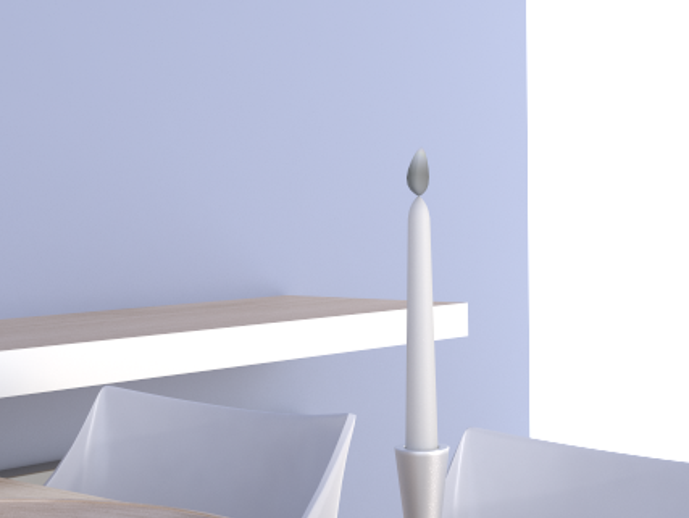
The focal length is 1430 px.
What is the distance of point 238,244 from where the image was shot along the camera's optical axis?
2840mm

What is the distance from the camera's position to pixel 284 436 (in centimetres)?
172

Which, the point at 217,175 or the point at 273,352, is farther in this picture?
the point at 217,175

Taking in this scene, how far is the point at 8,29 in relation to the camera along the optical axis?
2.42 m

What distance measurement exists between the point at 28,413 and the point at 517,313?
1.49 metres

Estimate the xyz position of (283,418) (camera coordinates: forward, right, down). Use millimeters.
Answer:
(1731, -75, 194)

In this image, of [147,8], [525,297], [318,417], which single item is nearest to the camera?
[318,417]

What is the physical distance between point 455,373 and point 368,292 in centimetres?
38

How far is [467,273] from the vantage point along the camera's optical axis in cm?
342

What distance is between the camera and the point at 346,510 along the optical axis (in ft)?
10.2

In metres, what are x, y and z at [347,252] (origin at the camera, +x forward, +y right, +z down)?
(3.09, 0.01, -0.01)

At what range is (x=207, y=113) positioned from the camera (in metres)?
2.77

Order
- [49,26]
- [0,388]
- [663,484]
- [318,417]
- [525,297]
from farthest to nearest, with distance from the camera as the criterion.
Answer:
[525,297] → [49,26] → [0,388] → [318,417] → [663,484]

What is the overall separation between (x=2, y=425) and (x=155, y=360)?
485mm

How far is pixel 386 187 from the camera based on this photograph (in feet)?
10.4

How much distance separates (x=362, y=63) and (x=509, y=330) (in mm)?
826

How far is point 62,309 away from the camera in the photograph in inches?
99.0

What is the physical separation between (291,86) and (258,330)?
86 centimetres

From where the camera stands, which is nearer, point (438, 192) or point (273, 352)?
point (273, 352)

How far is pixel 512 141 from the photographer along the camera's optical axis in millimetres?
3548

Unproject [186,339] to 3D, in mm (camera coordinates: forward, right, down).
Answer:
(2117, -235, 120)

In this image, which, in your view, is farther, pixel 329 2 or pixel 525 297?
pixel 525 297

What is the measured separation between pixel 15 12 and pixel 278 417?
3.42ft
